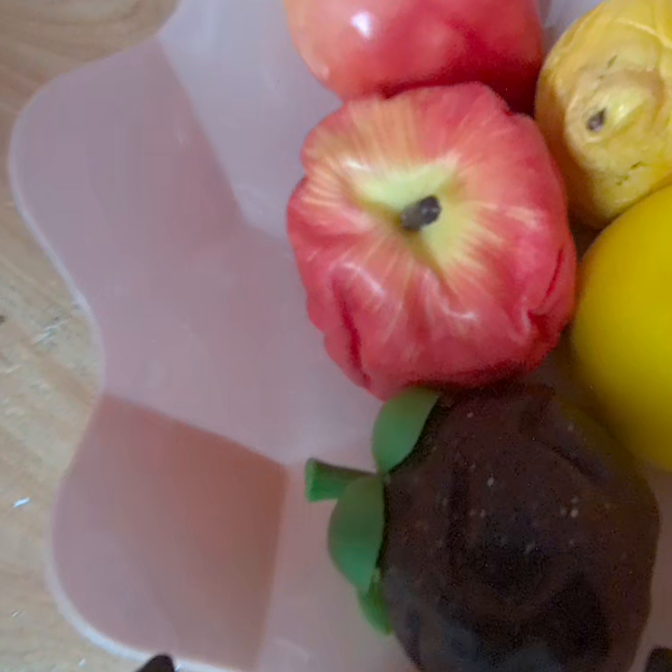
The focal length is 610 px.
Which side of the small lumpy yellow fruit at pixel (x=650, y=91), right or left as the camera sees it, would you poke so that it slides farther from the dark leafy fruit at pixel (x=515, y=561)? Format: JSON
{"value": "left"}
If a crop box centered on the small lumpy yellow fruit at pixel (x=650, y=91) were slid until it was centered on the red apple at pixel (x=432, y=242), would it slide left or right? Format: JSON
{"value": "left"}
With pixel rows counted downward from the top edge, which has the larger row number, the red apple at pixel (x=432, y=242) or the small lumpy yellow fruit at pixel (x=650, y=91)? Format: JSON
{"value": "the red apple"}
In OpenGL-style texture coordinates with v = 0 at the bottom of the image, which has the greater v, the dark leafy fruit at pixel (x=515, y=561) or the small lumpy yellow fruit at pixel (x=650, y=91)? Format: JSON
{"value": "the small lumpy yellow fruit"}
